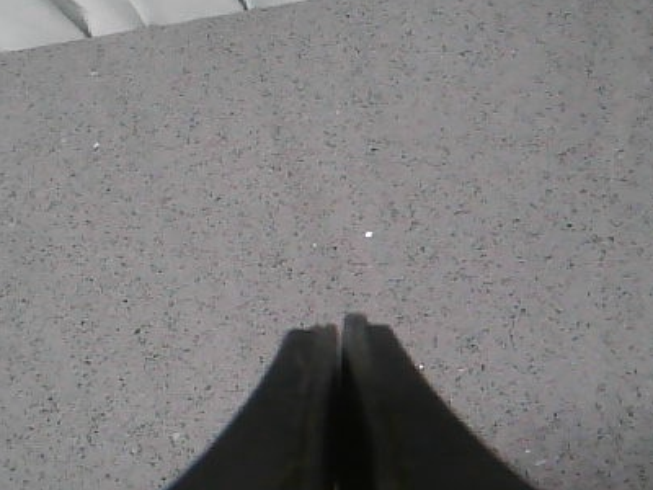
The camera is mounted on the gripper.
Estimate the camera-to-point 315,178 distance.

541 mm

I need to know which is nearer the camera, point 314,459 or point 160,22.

point 314,459

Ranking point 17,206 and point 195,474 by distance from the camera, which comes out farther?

point 17,206

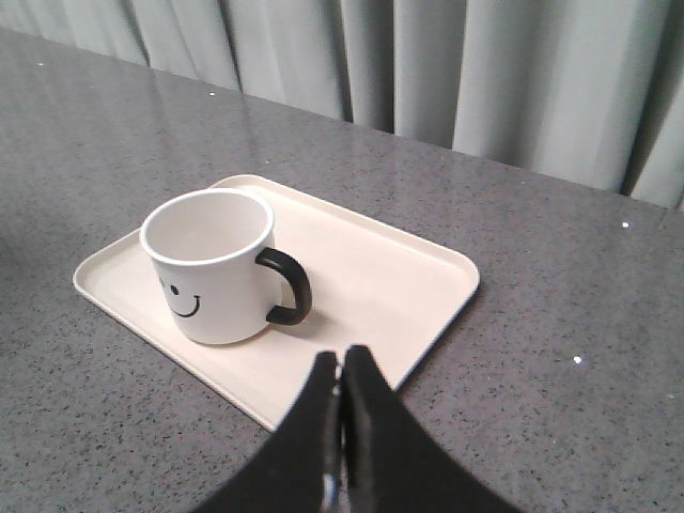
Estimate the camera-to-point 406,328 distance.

406 mm

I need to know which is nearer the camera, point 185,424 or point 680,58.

point 185,424

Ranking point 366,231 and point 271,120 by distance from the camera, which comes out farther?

point 271,120

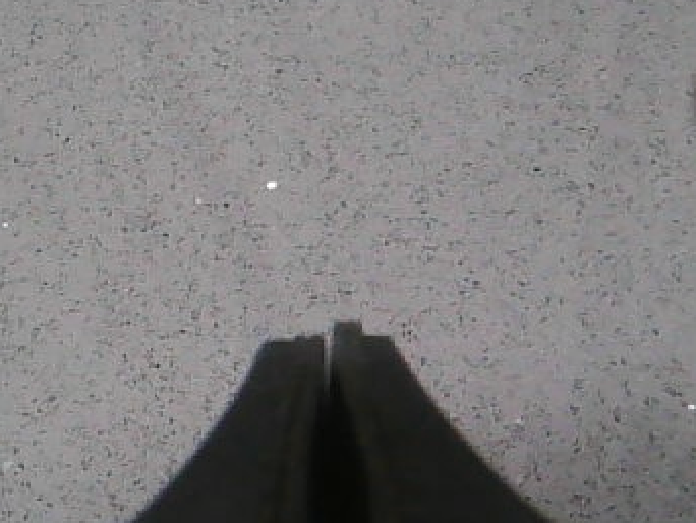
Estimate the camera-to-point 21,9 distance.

547 mm

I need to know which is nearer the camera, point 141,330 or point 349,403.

point 349,403

